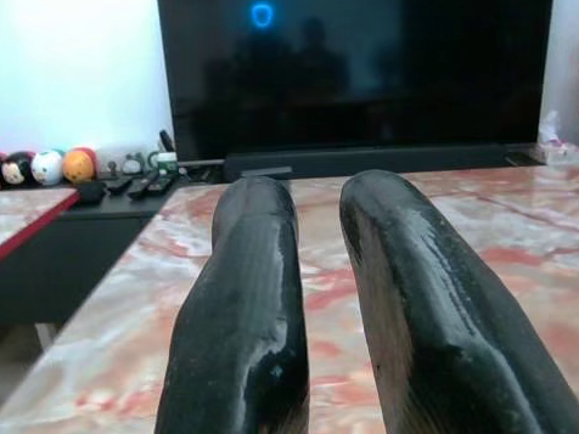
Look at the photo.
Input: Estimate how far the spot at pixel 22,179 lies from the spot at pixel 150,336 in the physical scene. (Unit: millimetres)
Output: About 1342 mm.
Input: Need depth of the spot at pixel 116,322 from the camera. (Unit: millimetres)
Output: About 473 mm.
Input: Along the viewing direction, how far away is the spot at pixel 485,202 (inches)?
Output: About 28.4 in.
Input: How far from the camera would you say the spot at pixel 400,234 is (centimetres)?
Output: About 7.5 cm.
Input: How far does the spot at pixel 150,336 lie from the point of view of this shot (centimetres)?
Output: About 44.8 cm.
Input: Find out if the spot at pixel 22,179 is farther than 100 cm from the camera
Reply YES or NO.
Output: YES.
